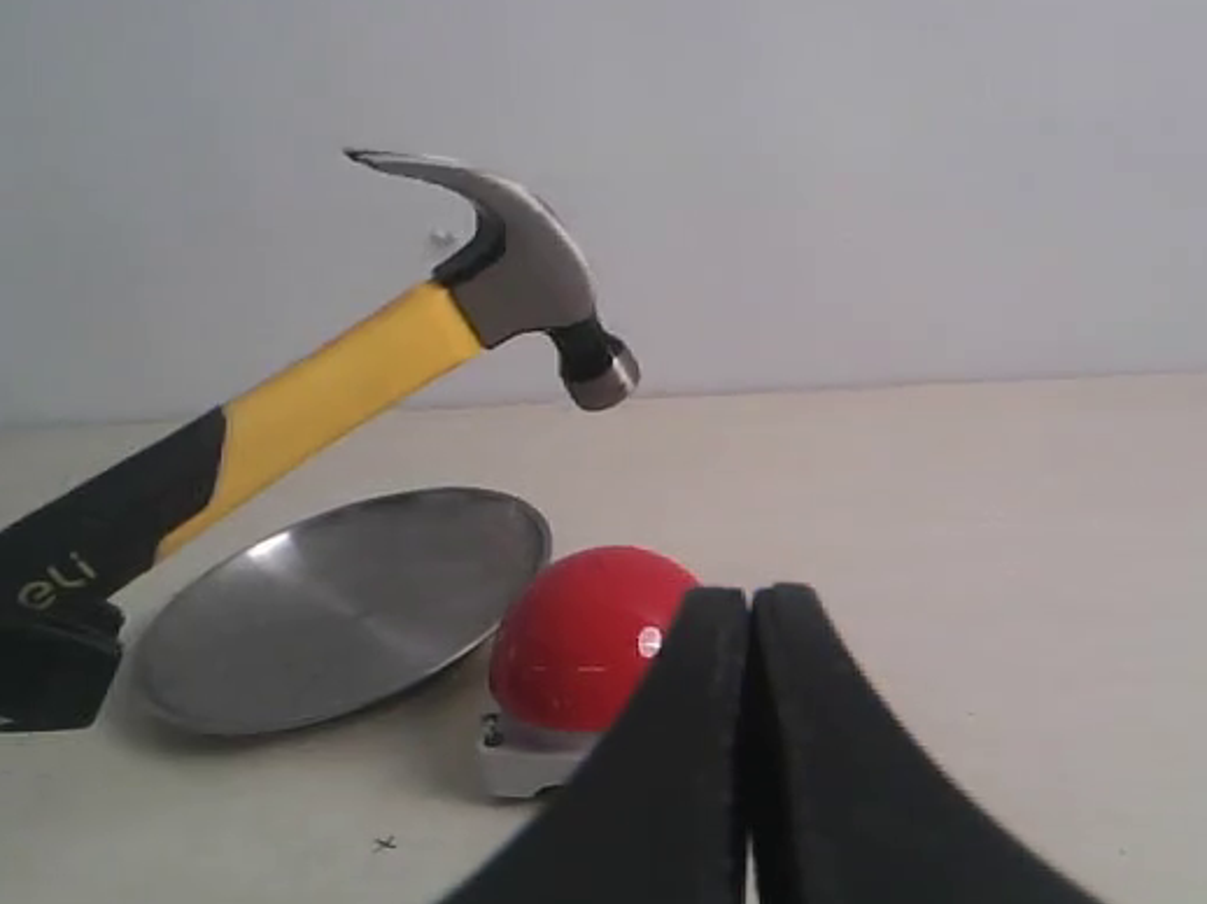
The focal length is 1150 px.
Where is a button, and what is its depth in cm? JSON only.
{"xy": [586, 639], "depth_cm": 42.2}
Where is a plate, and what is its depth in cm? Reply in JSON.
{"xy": [341, 606], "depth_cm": 60.6}
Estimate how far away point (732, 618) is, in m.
0.106
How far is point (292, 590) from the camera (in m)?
0.625
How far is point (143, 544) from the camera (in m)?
0.373
